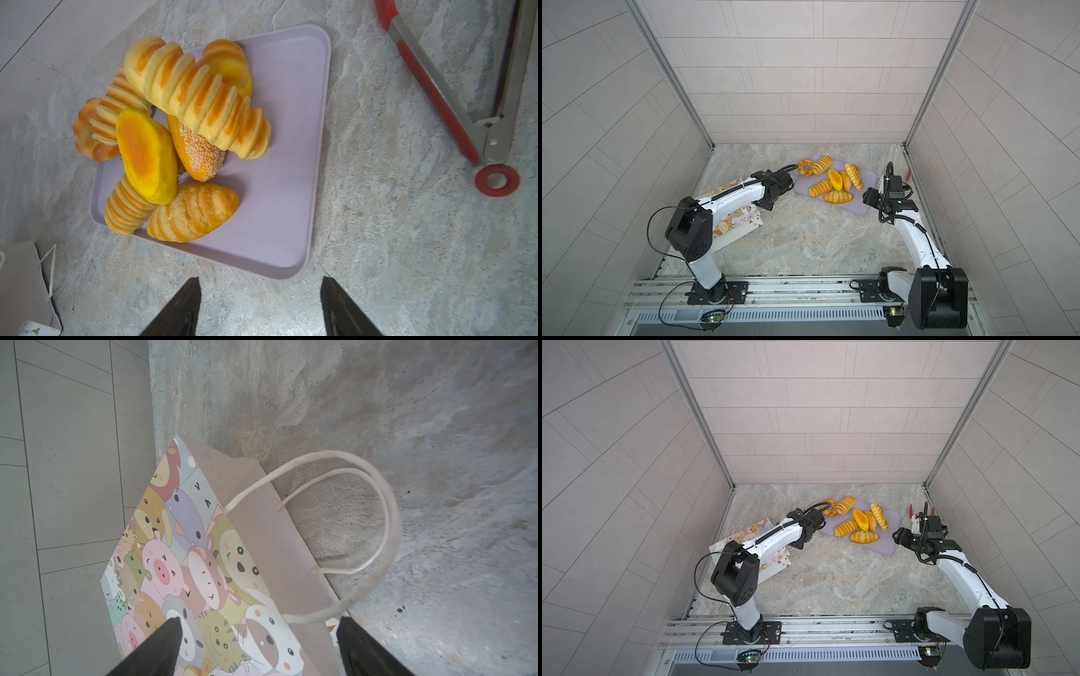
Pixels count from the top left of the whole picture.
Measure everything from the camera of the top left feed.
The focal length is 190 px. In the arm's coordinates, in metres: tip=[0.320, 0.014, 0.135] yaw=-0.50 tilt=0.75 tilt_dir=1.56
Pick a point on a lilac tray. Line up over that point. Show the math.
Lilac tray: at (276, 204)
Where the gripper would land: (301, 251)
Offset right in the picture ≈ -0.025 m
Offset up in the picture ≈ 0.048 m
Picture right, in the arm's axes = (cos(yaw), sin(yaw)) = (cos(-0.50), sin(-0.50)) = (0.878, -0.479)
Picture up, in the arm's axes = (-sin(yaw), cos(yaw)) = (0.479, 0.878)
Move = offset right × picture right + offset up × picture up = -0.025 × (0.878, -0.479) + 0.048 × (0.479, 0.878) = (0.001, 0.054) m
New position = tip + move = (0.320, 0.014) + (0.001, 0.054) = (0.321, 0.068) m
Distance to move = √(0.001² + 0.054²) = 0.054 m
Lined up before the move (within 0.02 m)? 0.054 ≥ 0.02, so no
